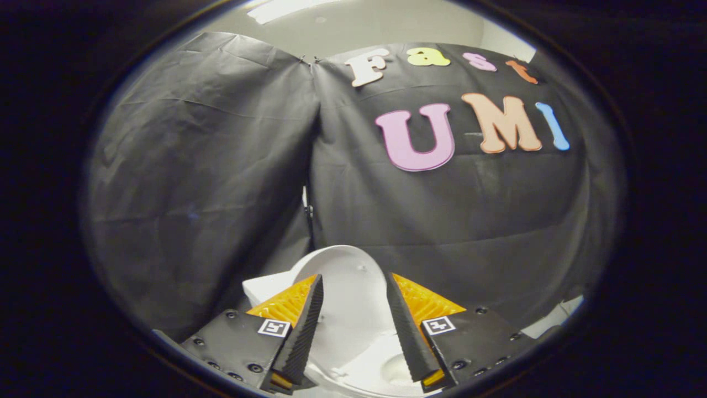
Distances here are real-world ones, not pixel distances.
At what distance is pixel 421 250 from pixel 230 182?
28.22 inches

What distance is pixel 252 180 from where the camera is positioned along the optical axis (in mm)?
534

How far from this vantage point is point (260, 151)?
564 millimetres

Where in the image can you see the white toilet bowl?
(386,367)

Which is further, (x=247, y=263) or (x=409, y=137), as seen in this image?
(x=409, y=137)

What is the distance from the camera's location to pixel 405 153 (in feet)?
2.12

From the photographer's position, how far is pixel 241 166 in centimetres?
50.6

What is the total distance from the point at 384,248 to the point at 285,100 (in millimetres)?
871

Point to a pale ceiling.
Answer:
(353, 22)

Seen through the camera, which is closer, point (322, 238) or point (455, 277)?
point (455, 277)

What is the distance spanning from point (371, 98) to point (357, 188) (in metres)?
0.49

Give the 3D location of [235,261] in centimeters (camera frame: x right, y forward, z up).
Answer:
(-37.7, 44.4, -19.5)

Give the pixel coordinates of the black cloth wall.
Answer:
(193,166)

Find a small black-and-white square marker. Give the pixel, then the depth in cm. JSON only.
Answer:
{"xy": [274, 327], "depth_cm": 6.0}

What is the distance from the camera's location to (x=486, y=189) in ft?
1.74

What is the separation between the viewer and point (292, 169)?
0.68 metres

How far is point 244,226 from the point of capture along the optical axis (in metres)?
0.50

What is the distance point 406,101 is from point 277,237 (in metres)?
0.81

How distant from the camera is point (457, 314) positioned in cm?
6.7

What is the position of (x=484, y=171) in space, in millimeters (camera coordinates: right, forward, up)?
(467, 529, 148)
